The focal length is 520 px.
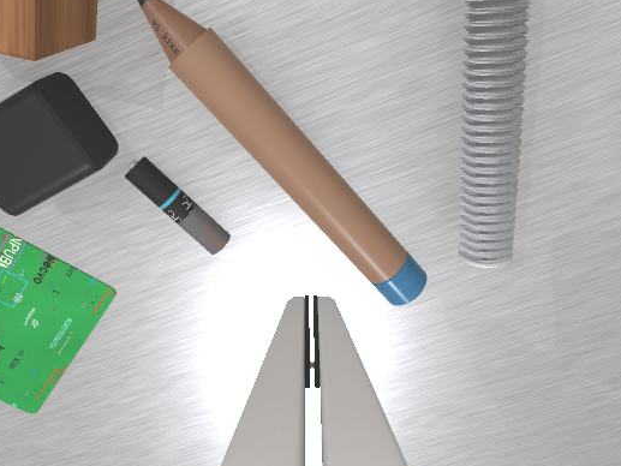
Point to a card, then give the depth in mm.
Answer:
[17, 322], 224 mm

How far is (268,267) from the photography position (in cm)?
21.4

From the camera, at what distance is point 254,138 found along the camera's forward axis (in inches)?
6.67

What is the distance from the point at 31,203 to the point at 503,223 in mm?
161

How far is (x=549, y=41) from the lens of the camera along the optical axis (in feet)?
0.572

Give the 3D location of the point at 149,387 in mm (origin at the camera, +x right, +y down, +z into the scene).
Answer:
(-75, 72, 243)

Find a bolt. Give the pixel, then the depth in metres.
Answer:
(493, 91), 0.159 metres

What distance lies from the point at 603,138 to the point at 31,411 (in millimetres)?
274

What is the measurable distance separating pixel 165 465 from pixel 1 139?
0.600 feet

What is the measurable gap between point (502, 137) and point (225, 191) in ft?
0.332

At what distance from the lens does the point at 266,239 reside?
20.8 cm

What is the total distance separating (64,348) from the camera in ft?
0.756

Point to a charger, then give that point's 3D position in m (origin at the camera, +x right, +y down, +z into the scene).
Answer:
(31, 145), at (-0.087, -0.027, 0.162)

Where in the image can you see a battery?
(177, 204)

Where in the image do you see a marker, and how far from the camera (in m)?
(282, 149), 0.171 m

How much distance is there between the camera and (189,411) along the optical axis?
0.250 meters

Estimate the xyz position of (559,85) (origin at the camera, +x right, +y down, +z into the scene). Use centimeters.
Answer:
(8.8, -5.2, 18.1)

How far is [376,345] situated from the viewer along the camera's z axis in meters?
0.234

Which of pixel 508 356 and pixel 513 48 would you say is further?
pixel 508 356

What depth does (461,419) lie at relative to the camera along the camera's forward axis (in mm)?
256
